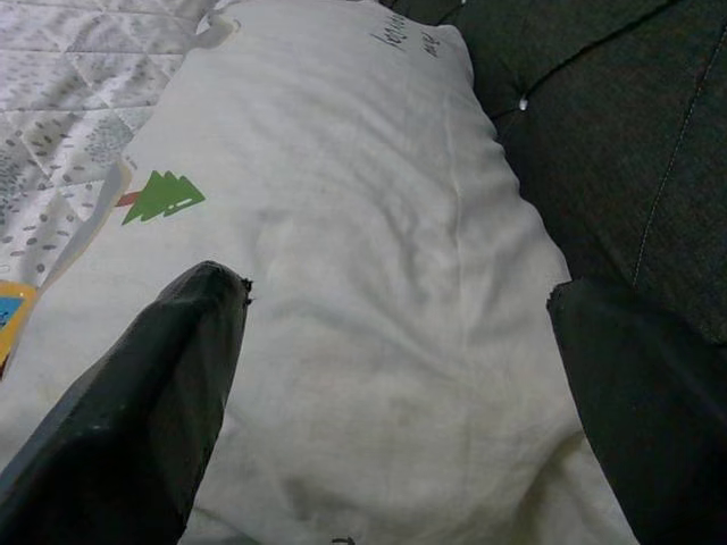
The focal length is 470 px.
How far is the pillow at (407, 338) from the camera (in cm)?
27.1
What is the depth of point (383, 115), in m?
0.308
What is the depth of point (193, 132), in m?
0.284
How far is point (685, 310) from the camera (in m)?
0.257
